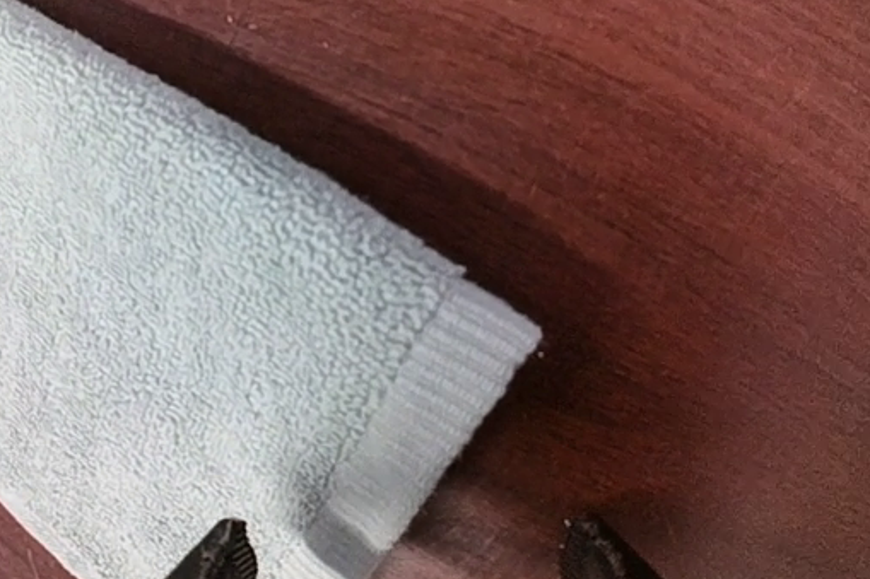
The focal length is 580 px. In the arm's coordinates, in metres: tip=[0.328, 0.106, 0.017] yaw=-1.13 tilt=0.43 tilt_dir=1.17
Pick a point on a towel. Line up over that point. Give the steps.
Towel: pixel (149, 323)
Going straight down, the gripper lands at: (422, 523)
Offset right in the picture ≈ -0.051 m
Offset up in the picture ≈ 0.038 m
Picture right, in the arm's axes = (cos(yaw), sin(yaw)) = (cos(-1.13), sin(-1.13)) = (0.427, -0.904)
Picture up, in the arm's axes = (-sin(yaw), cos(yaw)) = (0.904, 0.427)
Move = offset right · picture right + offset up · picture up = -0.051 · (0.427, -0.904) + 0.038 · (0.904, 0.427) = (0.013, 0.062) m
New position = tip + move = (0.328, 0.106) + (0.013, 0.062) = (0.341, 0.168) m
Length of the move = √(0.013² + 0.062²) = 0.063 m
Already lined up (within 0.02 m)? 0.063 ≥ 0.02, so no
